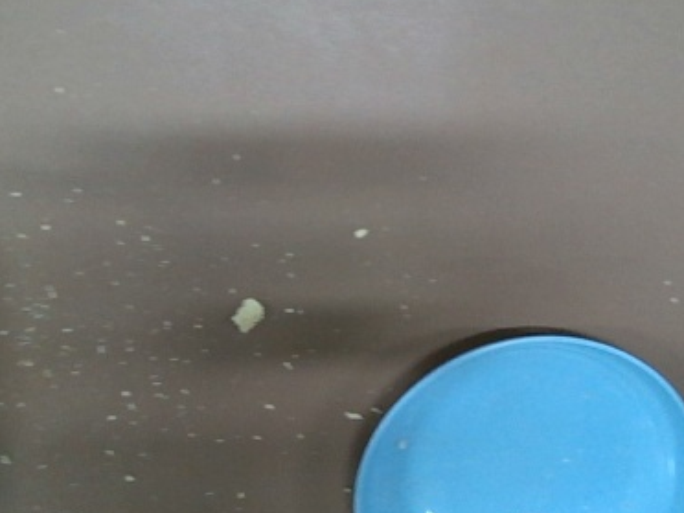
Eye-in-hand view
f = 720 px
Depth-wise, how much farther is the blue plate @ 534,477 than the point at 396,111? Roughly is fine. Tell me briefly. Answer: About 2 inches further away.
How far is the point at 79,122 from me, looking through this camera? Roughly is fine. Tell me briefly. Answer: Estimated at 14 inches.
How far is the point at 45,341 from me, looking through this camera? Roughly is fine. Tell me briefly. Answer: Looks like 15 inches.
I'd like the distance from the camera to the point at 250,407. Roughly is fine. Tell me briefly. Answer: Roughly 16 inches from the viewpoint.
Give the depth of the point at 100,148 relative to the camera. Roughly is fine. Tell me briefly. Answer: That's 14 inches.
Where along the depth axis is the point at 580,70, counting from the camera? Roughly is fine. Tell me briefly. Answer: The point at 580,70 sits about 14 inches away.
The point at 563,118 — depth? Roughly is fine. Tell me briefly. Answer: About 14 inches.
